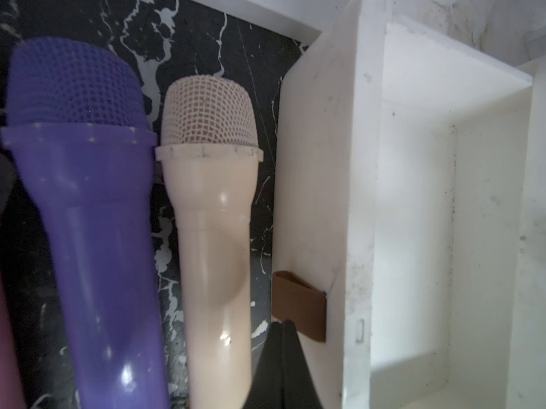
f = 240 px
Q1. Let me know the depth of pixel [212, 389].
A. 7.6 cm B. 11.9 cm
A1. B

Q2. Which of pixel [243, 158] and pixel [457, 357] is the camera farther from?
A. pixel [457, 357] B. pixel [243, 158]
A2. A

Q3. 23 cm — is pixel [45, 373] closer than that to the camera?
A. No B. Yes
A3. B

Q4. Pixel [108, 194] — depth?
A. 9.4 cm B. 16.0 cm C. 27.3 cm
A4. A

